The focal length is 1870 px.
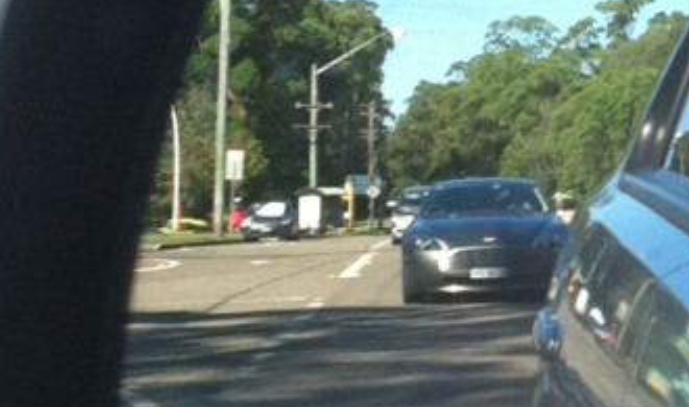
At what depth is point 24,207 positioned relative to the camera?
2708 millimetres

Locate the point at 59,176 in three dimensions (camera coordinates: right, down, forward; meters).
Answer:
(-0.41, -0.04, 2.74)

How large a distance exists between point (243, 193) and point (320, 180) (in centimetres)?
19

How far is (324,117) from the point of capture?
2402mm

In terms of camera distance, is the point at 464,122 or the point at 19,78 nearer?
the point at 464,122

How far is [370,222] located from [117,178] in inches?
15.3

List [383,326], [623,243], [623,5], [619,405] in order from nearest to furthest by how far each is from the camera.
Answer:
[623,5] < [619,405] < [623,243] < [383,326]

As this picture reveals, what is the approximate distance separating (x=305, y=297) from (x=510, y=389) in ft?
13.2

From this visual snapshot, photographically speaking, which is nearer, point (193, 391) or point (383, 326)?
point (383, 326)

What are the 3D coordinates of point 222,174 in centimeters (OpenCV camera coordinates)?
(-24, -6, 371)

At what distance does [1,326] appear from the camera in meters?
2.71

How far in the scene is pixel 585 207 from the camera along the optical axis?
2.67m

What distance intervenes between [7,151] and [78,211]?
0.13 meters

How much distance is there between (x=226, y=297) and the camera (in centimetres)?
881

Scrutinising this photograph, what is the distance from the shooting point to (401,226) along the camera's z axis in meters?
2.40

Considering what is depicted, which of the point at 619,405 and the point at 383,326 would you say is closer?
the point at 619,405

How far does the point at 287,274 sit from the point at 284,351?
6.94 ft

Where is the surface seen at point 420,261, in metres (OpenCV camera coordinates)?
(0.09, 0.07, 2.32)

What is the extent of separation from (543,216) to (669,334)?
23cm

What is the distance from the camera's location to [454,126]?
1.91 m

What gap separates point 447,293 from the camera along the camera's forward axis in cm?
227

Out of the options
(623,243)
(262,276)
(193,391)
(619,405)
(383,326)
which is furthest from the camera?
(262,276)

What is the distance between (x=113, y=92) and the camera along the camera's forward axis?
277 centimetres
